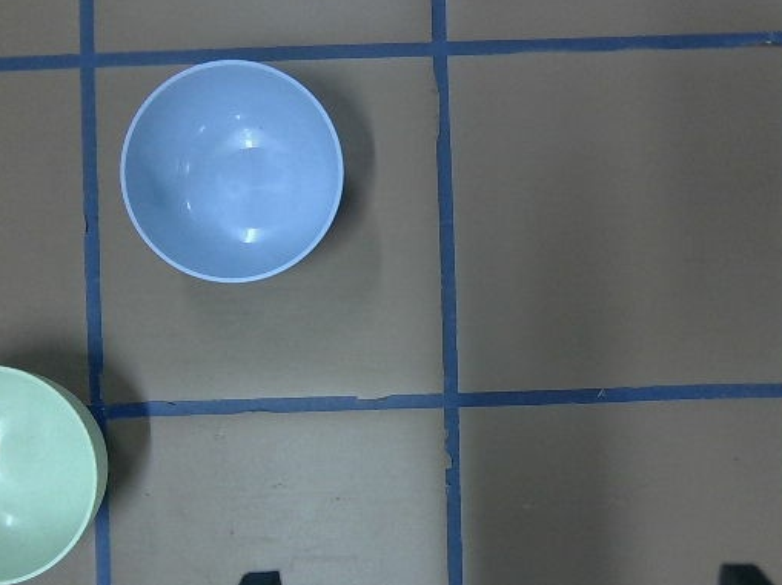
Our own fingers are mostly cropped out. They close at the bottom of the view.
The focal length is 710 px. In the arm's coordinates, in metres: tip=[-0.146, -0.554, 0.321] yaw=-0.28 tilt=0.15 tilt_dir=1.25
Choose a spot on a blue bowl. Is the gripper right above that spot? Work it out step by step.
Blue bowl: at (231, 168)
Where the gripper would land: (460, 432)
Gap right in the image: about -0.151 m
Gap up in the image: about 0.182 m
Image right, in the arm's axes = (cos(yaw), sin(yaw)) = (cos(-0.28), sin(-0.28)) = (0.961, -0.276)
Image up, in the arm's axes = (-sin(yaw), cos(yaw)) = (0.276, 0.961)
Move = gap right * image right + gap up * image up = -0.151 * (0.961, -0.276) + 0.182 * (0.276, 0.961) = (-0.095, 0.217) m
New position = tip + move = (-0.146, -0.554) + (-0.095, 0.217) = (-0.241, -0.337) m
Length of the move = sqrt((-0.095)^2 + 0.217^2) = 0.237 m
Lined up (within 0.02 m)? 0.237 >= 0.02, so no
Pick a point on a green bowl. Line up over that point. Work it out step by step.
Green bowl: at (5, 476)
Where the gripper would land: (460, 432)
Gap right in the image: about -0.309 m
Gap up in the image: about -0.023 m
Image right, in the arm's axes = (cos(yaw), sin(yaw)) = (cos(-0.28), sin(-0.28)) = (0.961, -0.276)
Image up, in the arm's axes = (-sin(yaw), cos(yaw)) = (0.276, 0.961)
Move = gap right * image right + gap up * image up = -0.309 * (0.961, -0.276) + (-0.023) * (0.276, 0.961) = (-0.303, 0.063) m
New position = tip + move = (-0.146, -0.554) + (-0.303, 0.063) = (-0.449, -0.491) m
Length of the move = sqrt((-0.303)^2 + 0.063^2) = 0.309 m
Lined up already (within 0.02 m)? 0.309 >= 0.02, so no
